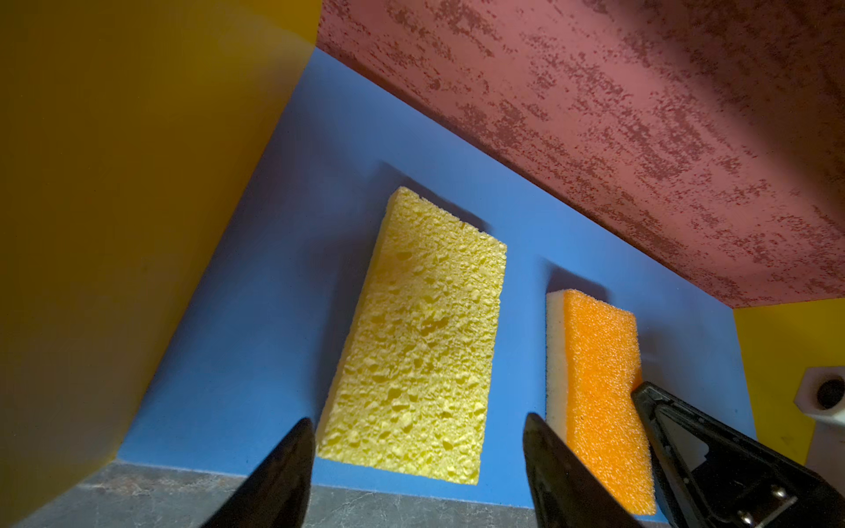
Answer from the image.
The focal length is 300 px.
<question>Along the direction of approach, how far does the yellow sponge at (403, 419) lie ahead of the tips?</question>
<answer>To be level with the yellow sponge at (403, 419), the gripper must still advance 2.4 cm.</answer>
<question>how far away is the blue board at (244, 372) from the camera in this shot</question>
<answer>The blue board is at a depth of 12.1 cm.</answer>
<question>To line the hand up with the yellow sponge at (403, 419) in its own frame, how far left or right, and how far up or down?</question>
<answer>In the gripper's own frame, pointing the fingers straight at the yellow sponge at (403, 419) calls for a shift of 0.7 cm left and 2.7 cm down.</answer>
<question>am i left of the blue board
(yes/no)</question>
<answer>no</answer>
